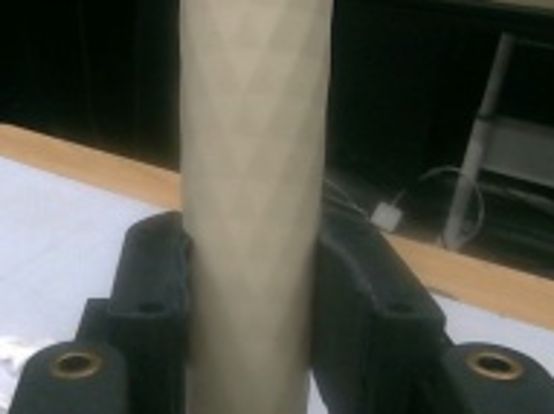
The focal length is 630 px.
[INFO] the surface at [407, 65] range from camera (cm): 171
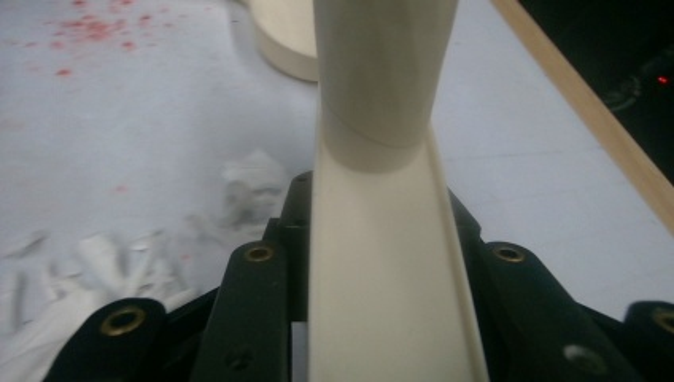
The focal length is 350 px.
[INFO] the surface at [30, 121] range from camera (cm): 14
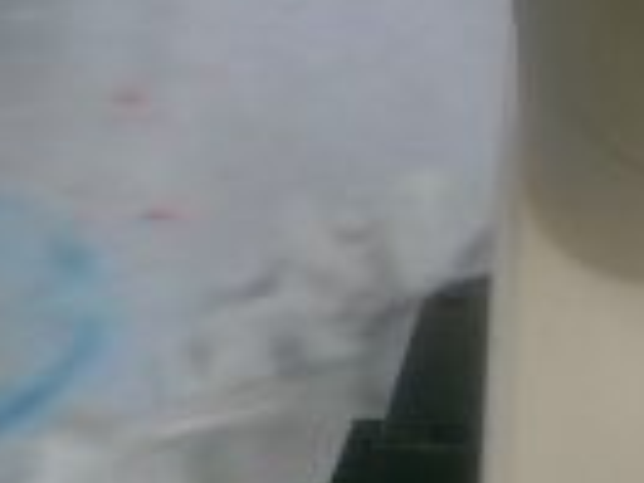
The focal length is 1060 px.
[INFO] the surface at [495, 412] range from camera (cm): 8
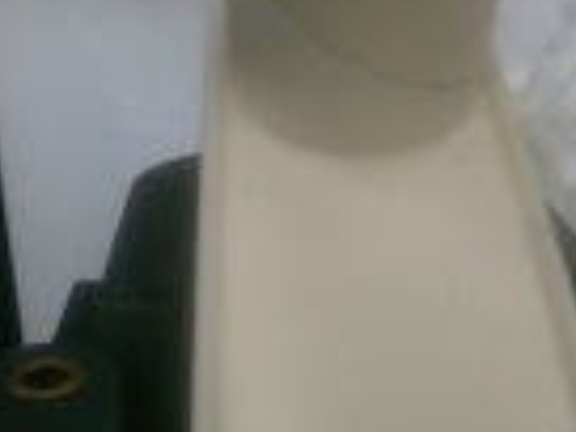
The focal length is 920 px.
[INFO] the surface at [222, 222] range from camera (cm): 9
